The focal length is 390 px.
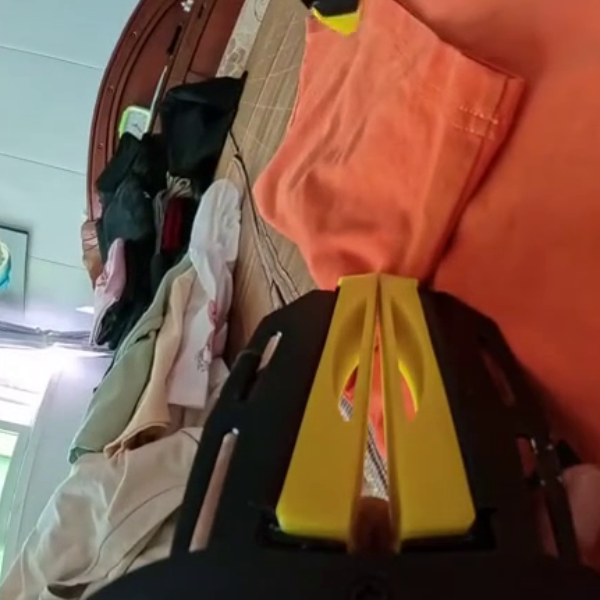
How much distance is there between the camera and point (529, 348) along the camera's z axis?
12.8 centimetres

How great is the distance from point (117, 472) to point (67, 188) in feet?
8.479

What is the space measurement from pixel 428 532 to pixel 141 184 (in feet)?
6.390

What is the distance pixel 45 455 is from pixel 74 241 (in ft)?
4.774

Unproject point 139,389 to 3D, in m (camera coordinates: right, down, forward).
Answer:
(-0.252, 0.136, 0.589)

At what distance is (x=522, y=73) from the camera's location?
152mm

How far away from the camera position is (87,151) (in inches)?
91.92

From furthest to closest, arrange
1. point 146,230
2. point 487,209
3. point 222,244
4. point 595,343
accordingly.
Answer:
point 146,230 → point 222,244 → point 487,209 → point 595,343

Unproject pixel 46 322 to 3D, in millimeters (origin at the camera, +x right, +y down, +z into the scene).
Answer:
(-2061, 180, 2885)

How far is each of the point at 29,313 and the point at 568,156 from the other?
349.9 centimetres

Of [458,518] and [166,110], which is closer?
[458,518]

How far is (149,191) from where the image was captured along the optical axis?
176.7 centimetres

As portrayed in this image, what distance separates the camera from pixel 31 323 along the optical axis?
283.5 cm

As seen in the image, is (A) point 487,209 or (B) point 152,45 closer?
(A) point 487,209

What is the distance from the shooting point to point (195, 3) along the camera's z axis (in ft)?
5.801

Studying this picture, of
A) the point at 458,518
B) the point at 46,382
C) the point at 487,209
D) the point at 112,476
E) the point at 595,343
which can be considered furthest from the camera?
the point at 46,382

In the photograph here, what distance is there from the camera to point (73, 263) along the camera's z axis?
2725mm

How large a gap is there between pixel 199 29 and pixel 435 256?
2.266m

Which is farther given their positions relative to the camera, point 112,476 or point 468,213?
point 112,476

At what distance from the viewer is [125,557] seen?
16.08 inches

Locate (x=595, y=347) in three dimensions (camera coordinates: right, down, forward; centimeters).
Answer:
(9.4, 1.6, 10.3)

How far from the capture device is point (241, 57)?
1.789m

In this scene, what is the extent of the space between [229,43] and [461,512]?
228.8 centimetres
